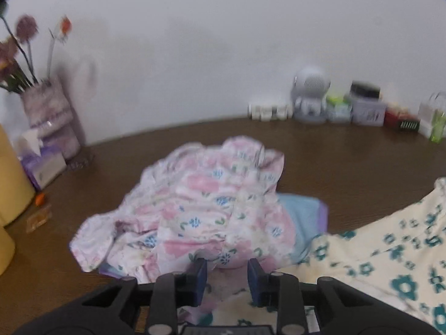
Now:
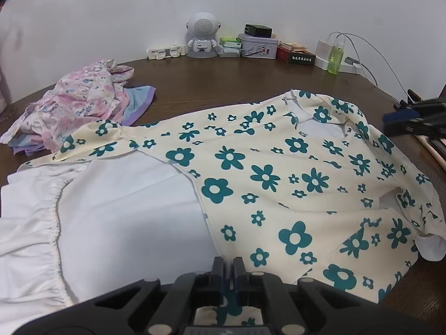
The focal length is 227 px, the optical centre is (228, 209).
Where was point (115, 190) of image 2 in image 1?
out of view
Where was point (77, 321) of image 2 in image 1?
on the gripper
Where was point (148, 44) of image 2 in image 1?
[248, 97]
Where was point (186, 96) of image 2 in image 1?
[324, 191]
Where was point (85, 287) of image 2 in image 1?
out of view
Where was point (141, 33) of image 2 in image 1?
[240, 84]
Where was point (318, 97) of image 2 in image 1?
out of view
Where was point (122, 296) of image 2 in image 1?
on the gripper
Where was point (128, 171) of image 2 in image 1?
hidden
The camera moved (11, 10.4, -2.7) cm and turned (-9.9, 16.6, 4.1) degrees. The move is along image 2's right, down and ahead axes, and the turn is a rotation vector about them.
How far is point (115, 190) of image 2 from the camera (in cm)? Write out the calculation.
Match in image 1: out of view, so can't triangulate
Depth ≈ 20.2 cm
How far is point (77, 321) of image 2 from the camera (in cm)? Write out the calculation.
Match in image 1: it moves with the camera, so can't triangulate
Depth ≈ 5.3 cm
